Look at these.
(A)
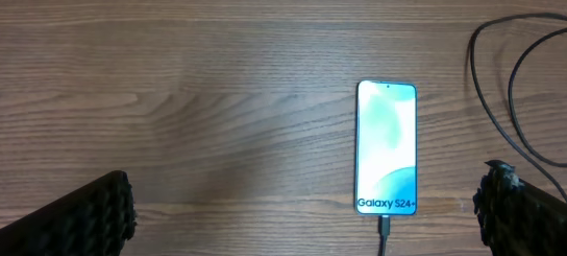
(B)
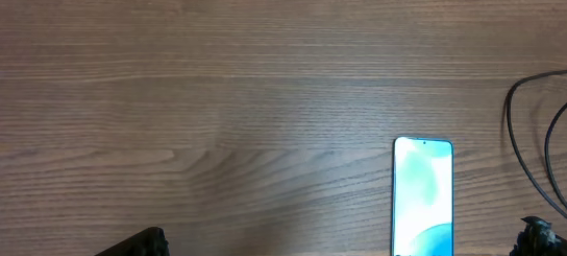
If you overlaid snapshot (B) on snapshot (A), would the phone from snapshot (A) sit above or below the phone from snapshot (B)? above
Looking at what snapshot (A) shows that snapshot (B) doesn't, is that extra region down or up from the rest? down
